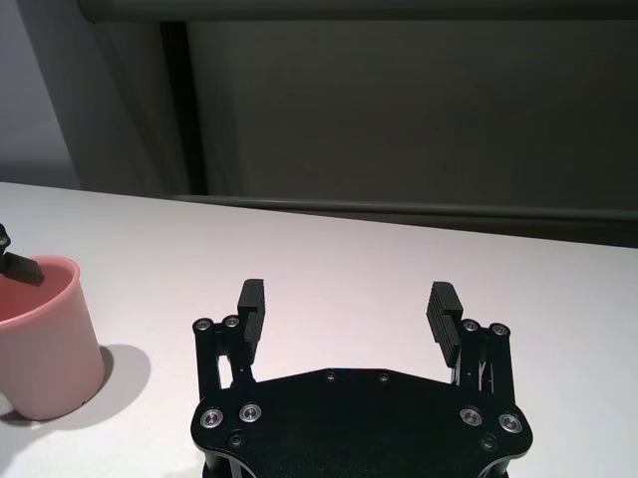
Tell me the distance between point <181, 293> and point <66, 448>. Answer in cm. No need to be exact. -> 14 centimetres.
Where along the depth axis is point <595, 382>, counting from the camera (cm)? No need to be exact. -> 26 centimetres.
Pick the farther one: point <570, 152> or point <186, 211>. -> Point <570, 152>.
Is point <141, 82> more in the foreground than point <66, 448>? Reply YES or NO. -> NO.
What depth does the camera see point <592, 72> at (cm)? No need to be exact. -> 77 centimetres.
How far does point <595, 382> sit from point <592, 72> (cm)? No need to be exact. -> 76 centimetres.
Depth of point <181, 293> from the viewer (cm)? No need to be exact. -> 34 centimetres.
